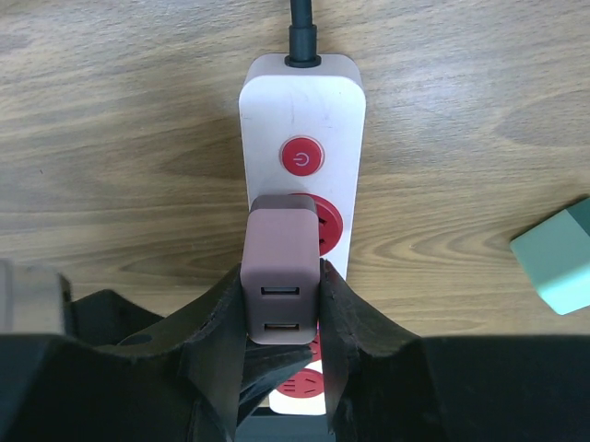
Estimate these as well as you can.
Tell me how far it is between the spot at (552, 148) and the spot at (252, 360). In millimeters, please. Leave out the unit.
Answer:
167
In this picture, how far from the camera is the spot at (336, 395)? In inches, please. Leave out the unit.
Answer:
3.5
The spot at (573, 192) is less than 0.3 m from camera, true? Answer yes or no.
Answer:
yes
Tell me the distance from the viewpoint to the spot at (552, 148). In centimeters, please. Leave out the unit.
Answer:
16.2
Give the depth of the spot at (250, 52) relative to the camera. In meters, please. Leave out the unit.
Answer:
0.143
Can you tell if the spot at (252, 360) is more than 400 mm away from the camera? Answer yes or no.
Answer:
no
